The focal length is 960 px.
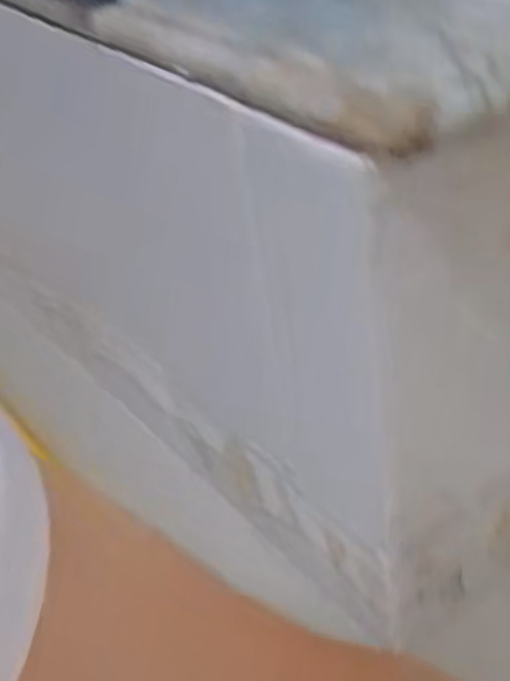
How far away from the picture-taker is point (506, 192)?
33.5 centimetres

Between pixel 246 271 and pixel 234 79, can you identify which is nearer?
pixel 234 79

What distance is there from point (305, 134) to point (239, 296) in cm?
12.3

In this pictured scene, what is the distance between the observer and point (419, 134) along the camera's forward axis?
0.292 m

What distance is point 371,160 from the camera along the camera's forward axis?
305 mm

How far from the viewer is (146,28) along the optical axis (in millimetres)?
390

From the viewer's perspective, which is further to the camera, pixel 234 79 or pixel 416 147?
pixel 234 79

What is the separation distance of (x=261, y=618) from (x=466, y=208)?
16.1cm

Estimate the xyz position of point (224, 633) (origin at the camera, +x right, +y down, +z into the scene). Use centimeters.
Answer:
(-0.8, 7.6, 24.6)

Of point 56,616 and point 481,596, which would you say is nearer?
point 56,616

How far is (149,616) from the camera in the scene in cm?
24.5

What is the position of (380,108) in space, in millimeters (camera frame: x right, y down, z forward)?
(38, -70, 292)

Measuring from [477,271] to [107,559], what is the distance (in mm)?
185

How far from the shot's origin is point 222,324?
475 mm

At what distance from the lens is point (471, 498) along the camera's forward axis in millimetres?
421

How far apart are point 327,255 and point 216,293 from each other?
0.124 m

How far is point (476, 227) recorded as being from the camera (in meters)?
0.341

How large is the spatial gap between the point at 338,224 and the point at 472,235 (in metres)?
0.049

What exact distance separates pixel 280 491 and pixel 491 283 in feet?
0.542

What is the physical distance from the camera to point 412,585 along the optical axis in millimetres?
432

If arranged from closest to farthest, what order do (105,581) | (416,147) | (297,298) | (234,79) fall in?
(105,581) < (416,147) < (234,79) < (297,298)

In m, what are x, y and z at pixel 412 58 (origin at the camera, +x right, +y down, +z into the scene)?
(0.051, -0.091, 0.314)

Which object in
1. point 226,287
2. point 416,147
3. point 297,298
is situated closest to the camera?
point 416,147
